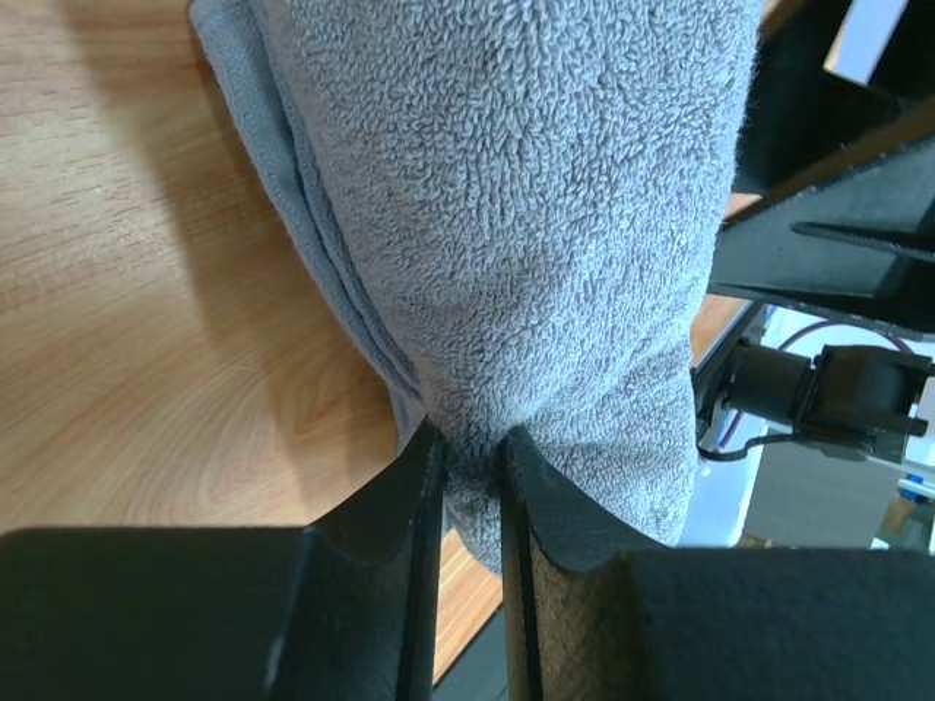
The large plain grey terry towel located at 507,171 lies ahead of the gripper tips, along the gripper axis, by 0.6cm.
